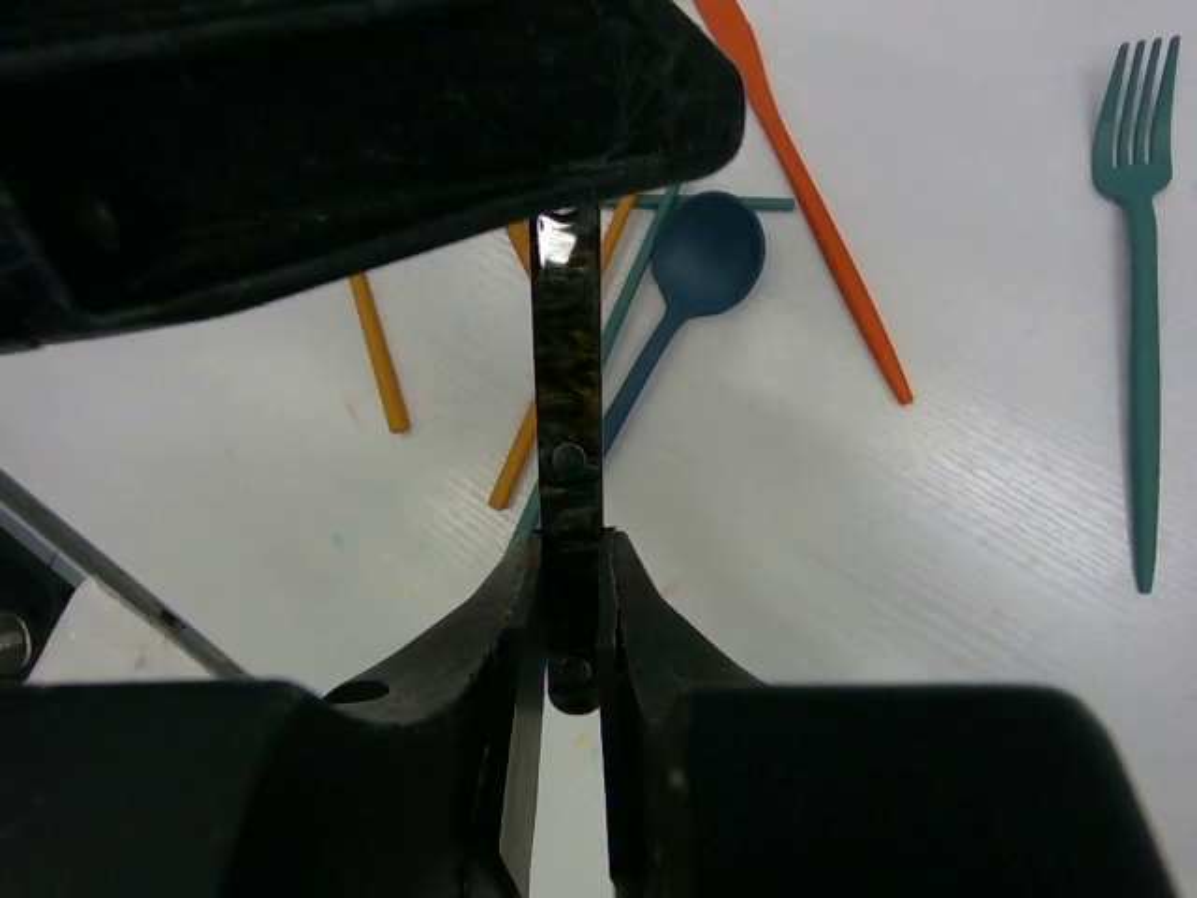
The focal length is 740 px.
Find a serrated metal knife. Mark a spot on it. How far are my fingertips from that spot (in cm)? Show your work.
Where the fingertips would meet: at (576, 550), depth ~ 14.9 cm
Serrated metal knife: at (569, 375), depth ~ 13.0 cm
Forward = object depth - fingertip depth = 13.0 - 14.9 = -1.9 cm
Right of the fingertips ~ 0.0 cm
Down from the fingertips ~ -3.3 cm
Straight-line distance = sqrt(forward**2 + right**2 + down**2) = sqrt((-1.9)**2 + 0.0**2 + (-3.3)**2) = 3.8 cm
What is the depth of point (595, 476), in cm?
13.6
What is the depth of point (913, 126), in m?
0.26
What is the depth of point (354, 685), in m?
0.07
